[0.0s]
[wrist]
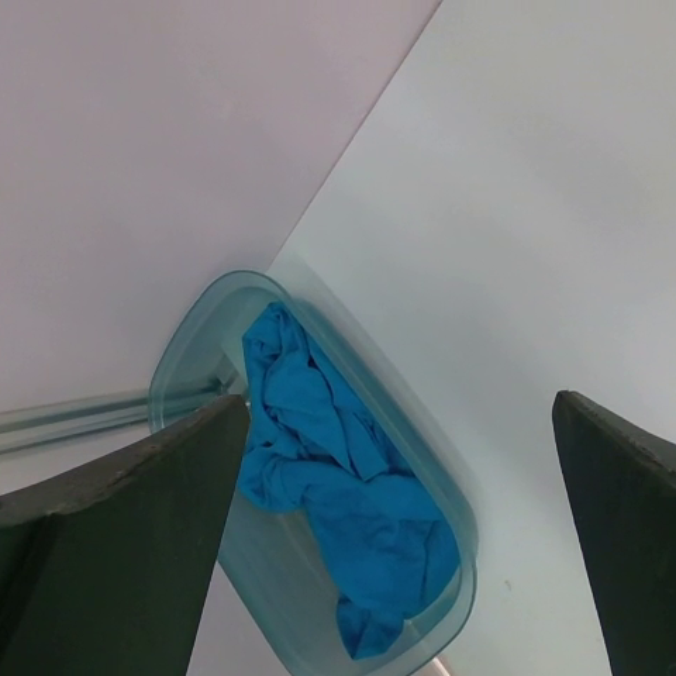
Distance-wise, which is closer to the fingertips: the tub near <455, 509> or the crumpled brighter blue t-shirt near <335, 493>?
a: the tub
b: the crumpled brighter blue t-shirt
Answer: a
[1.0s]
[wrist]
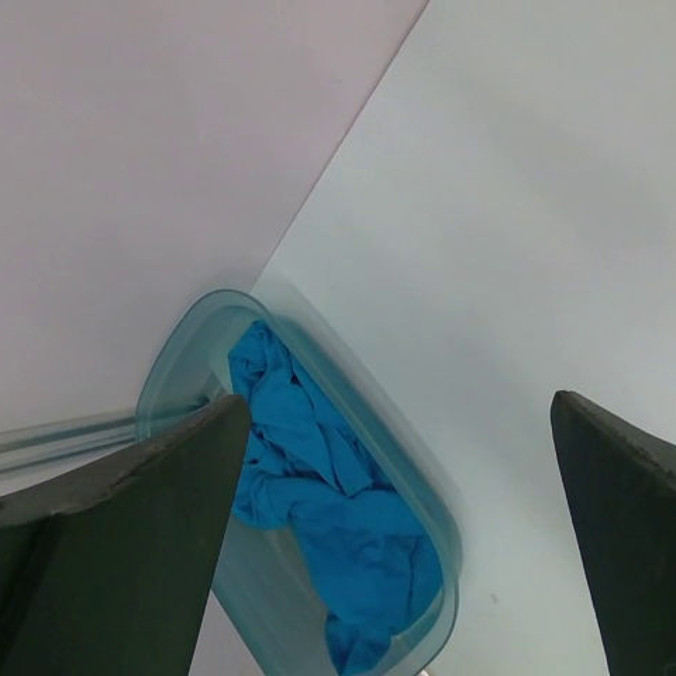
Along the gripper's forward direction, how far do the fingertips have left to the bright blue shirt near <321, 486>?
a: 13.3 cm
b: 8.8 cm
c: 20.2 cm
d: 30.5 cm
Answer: a
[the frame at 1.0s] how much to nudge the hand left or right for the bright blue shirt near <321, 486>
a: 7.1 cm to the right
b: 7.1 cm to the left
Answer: b
